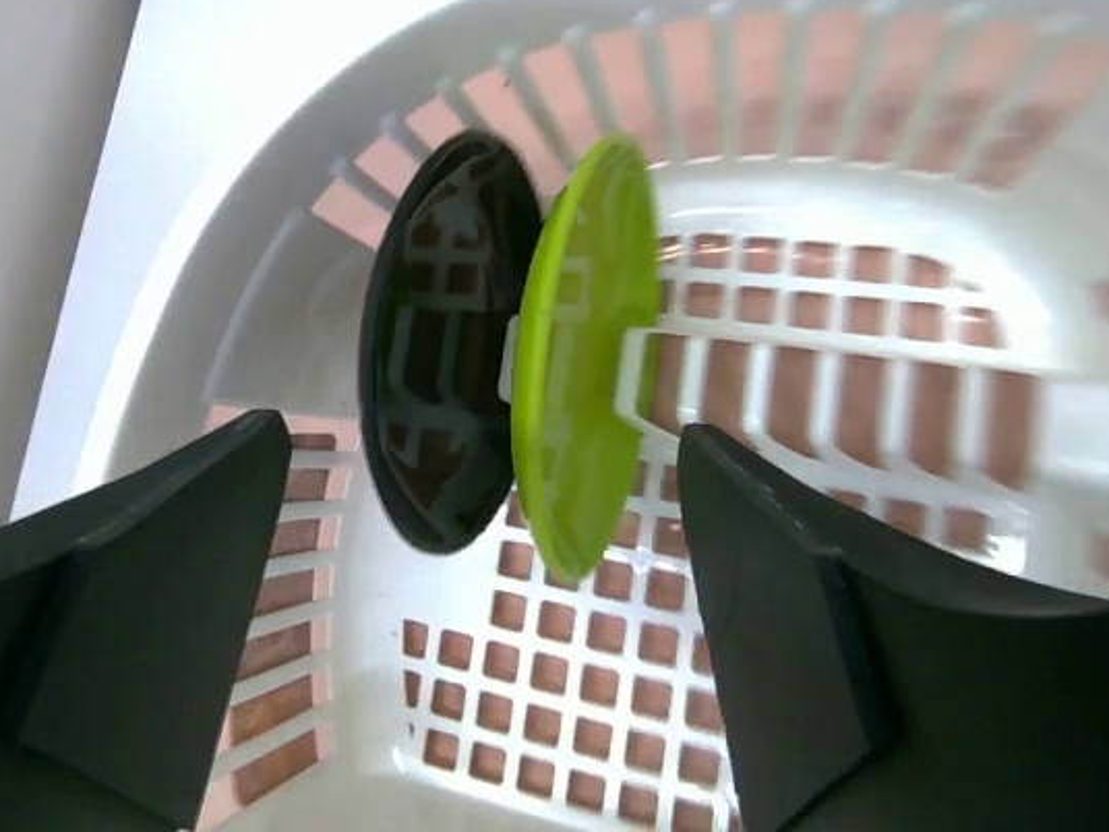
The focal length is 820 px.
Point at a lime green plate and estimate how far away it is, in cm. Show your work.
Pixel: (590, 288)
Edges: (554, 574), (611, 139)
Size in the image = sqrt((611 - 554)**2 + (574 - 139)**2) = 439 px
True size ~ 13.6 cm
Distance from the camera = focal length * true size / size in the image = 820 * 13.6 / 439 = 25.4 cm
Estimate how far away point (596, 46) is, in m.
0.256
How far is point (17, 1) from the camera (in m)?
0.437
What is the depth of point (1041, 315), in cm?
30.8
